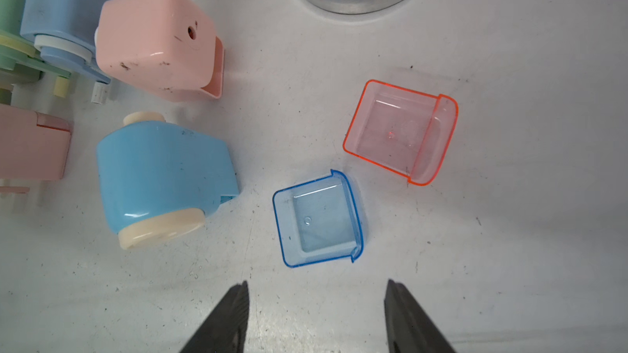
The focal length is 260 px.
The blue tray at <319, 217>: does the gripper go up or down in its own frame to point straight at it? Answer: down
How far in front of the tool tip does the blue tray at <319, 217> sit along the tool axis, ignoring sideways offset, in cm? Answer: ~10.0 cm
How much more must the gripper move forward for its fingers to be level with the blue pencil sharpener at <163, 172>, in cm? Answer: ~7.3 cm
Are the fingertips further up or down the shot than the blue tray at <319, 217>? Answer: down
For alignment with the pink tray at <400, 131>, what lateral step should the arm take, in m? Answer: right 0.064 m
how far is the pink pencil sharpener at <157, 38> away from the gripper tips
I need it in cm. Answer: ~17.5 cm
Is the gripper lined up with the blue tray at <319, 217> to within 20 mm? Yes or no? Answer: no
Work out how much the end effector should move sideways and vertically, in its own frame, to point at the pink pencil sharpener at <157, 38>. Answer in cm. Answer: left 10.5 cm, up 7.2 cm
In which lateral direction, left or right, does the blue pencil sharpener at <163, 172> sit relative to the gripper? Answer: left
